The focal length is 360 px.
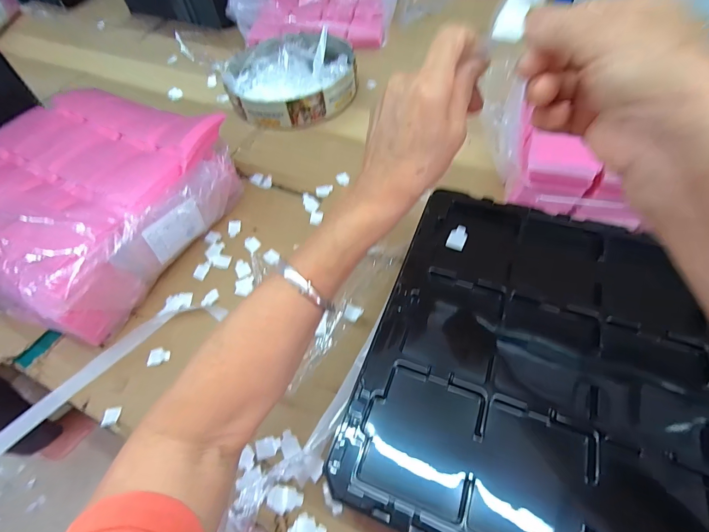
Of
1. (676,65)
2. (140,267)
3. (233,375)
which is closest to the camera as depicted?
(676,65)

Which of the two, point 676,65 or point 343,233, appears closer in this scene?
point 676,65

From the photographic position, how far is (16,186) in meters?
0.490

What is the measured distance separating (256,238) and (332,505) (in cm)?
35.9

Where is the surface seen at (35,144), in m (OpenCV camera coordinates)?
(-0.486, -0.185, 0.549)

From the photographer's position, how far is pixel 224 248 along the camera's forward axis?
536 millimetres

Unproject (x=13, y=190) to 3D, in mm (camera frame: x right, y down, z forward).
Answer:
(-460, -101, 485)

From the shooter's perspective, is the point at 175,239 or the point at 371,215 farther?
the point at 175,239

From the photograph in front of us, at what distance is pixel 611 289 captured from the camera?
359 millimetres

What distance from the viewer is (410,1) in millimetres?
945

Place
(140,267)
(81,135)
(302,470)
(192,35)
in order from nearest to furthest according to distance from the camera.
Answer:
(302,470) < (140,267) < (81,135) < (192,35)

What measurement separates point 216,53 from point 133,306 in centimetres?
77.4

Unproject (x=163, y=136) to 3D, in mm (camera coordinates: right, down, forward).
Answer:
(-282, -192, 533)

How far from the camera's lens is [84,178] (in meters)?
0.496

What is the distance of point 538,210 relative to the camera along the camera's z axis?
1.320ft

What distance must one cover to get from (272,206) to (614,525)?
22.05 inches

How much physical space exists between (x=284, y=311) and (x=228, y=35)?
3.473ft

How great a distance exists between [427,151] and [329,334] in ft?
0.843

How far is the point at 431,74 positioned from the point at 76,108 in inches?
25.44

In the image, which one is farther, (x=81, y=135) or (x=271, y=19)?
(x=271, y=19)

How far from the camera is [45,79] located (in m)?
0.822

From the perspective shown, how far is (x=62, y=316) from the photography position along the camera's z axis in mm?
392

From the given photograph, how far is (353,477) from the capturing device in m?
0.269
